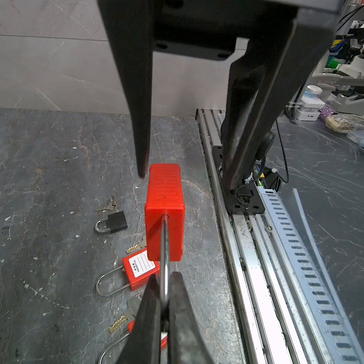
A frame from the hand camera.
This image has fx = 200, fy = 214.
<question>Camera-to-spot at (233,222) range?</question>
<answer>~38.5 cm</answer>
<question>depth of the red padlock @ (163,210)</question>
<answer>~10.1 cm</answer>
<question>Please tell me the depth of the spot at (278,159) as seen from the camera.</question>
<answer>~52.8 cm</answer>
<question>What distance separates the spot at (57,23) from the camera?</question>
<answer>~51.7 cm</answer>
